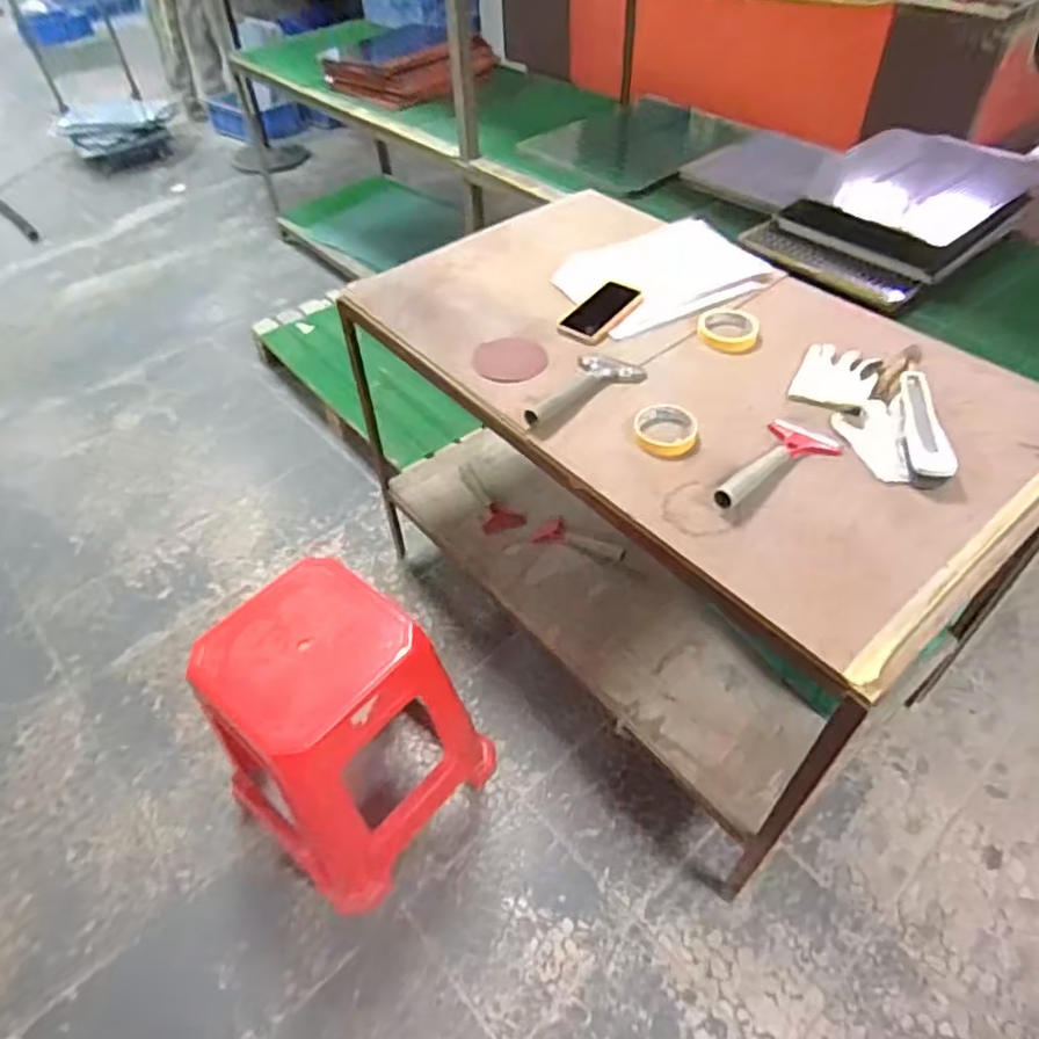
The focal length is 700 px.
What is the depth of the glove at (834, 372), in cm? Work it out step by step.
Edges: (797, 368), (875, 387)
Physical size ≈ 12.0 cm
Apparent size = √((875 - 797)² + (387 - 368)²) = 80 px
Depth = focal length · physical size / apparent size = 700 · 12.0 / 80 = 105.0 cm
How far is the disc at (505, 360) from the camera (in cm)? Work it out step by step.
Edges: (471, 362), (548, 358)
Physical size ≈ 12.3 cm
Apparent size = √((548 - 471)² + (362 - 358)²) = 77 px
Depth = focal length · physical size / apparent size = 700 · 12.3 / 77 = 111.8 cm
